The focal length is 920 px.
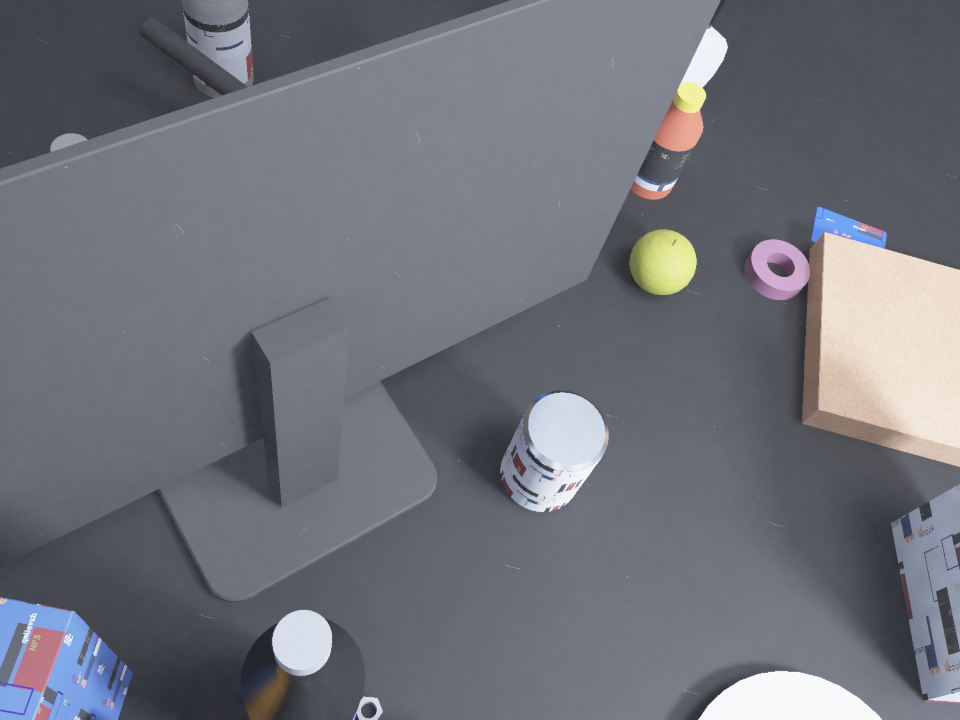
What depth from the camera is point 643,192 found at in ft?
3.408

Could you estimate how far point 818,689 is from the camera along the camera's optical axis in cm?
79.3

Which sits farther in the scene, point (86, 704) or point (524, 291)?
point (524, 291)

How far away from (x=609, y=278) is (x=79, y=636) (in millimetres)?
623

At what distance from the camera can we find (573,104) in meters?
0.571

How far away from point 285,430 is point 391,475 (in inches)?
7.27

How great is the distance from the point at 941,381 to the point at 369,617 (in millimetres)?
623

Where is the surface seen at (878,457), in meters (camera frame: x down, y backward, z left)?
(0.099, -0.934, -0.403)

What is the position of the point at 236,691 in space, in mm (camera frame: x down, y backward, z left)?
(264, -734, 194)

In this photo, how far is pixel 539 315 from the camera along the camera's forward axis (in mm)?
948

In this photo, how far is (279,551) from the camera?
78.2cm

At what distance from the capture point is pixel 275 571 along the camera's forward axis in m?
0.774

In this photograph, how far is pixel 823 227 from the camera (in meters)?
1.067

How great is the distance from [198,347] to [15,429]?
0.358 ft

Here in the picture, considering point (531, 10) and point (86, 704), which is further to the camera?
point (86, 704)

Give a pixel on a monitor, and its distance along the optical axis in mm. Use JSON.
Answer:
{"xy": [284, 229], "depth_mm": 505}

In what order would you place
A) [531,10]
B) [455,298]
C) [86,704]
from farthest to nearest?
[455,298] → [86,704] → [531,10]

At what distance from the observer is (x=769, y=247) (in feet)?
3.334
